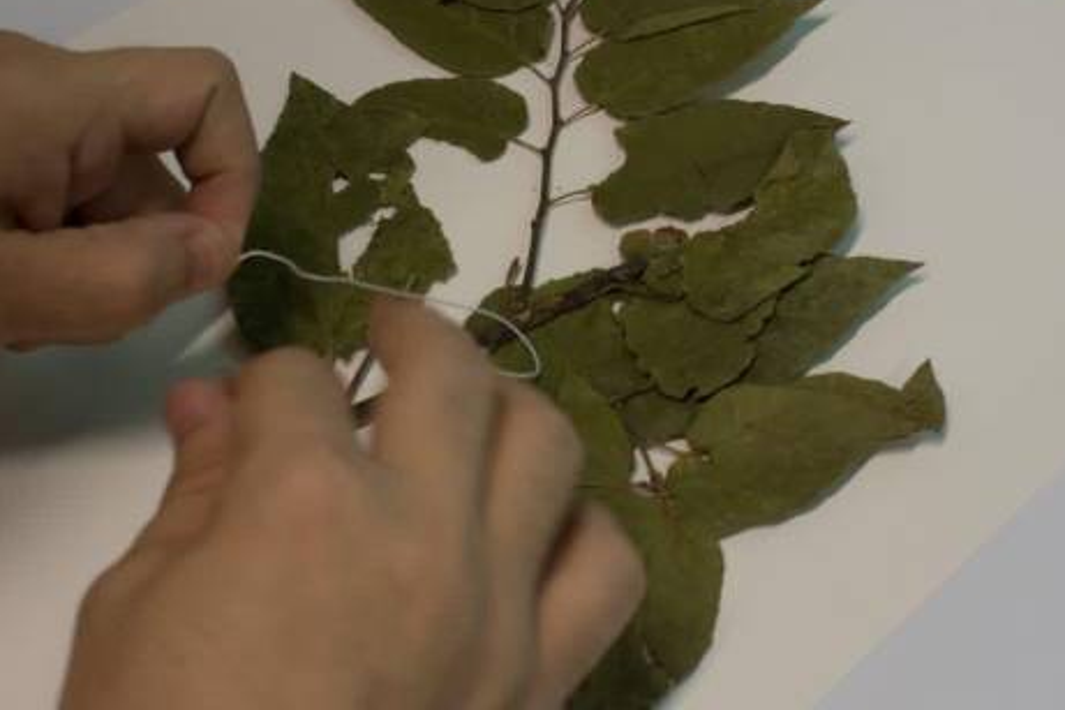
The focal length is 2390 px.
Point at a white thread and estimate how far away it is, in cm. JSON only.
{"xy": [410, 297], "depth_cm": 70.7}
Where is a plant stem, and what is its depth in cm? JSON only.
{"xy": [553, 135], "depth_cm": 75.7}
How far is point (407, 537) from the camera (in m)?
0.566
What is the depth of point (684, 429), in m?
0.685
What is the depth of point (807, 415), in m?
0.678
